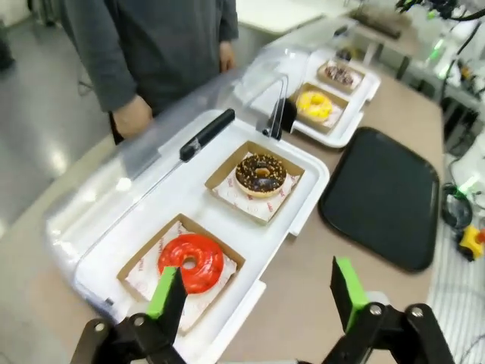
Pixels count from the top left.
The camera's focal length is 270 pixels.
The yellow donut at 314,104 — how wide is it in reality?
Approx. 8.9 centimeters.
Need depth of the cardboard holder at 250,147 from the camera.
Approx. 54.4 centimeters.
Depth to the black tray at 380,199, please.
Approx. 53.1 centimeters.
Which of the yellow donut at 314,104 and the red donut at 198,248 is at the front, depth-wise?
The red donut.
